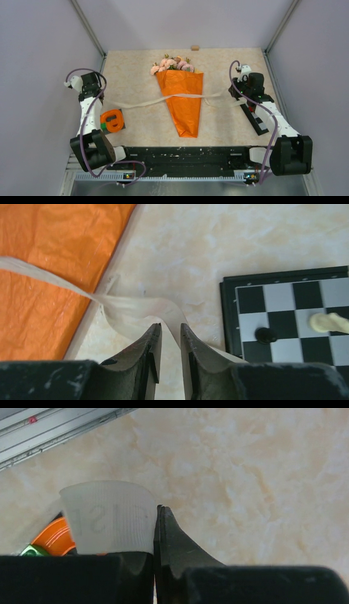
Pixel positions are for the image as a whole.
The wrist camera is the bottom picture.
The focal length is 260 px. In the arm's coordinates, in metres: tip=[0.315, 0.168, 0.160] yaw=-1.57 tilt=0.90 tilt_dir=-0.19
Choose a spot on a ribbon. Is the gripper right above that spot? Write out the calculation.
Ribbon: at (107, 516)
Going straight down, the gripper lands at: (128, 497)
Offset right in the picture: about -0.031 m
Offset up in the picture: about 0.004 m
Picture right, in the arm's axes = (cos(yaw), sin(yaw)) = (cos(-1.57), sin(-1.57)) = (0.001, -1.000)
Picture up, in the arm's axes = (-sin(yaw), cos(yaw)) = (1.000, 0.001)
Move = offset right * picture right + offset up * picture up = -0.031 * (0.001, -1.000) + 0.004 * (1.000, 0.001) = (0.004, 0.031) m
New position = tip + move = (0.315, 0.168) + (0.004, 0.031) = (0.319, 0.199) m
Distance to move = sqrt(0.004^2 + 0.031^2) = 0.031 m
Lined up (within 0.02 m)? 0.031 >= 0.02, so no
